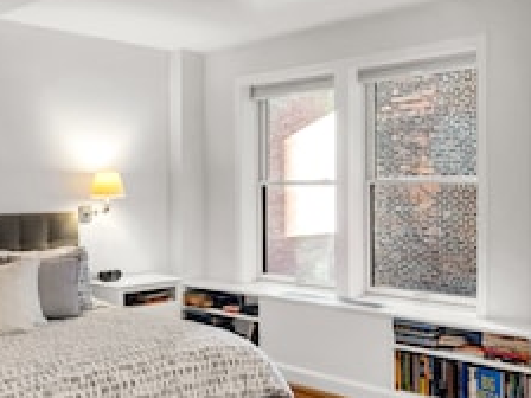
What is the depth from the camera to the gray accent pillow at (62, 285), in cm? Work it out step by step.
Edges: (61, 253), (61, 319)
True span across the view ≈ 37.5 cm
Span in the image = 319 − 253 = 66 px
Focal length ≈ 710 px
Depth = focal length × true span ÷ span in the image = 710 × 37.5 ÷ 66 = 403.4 cm
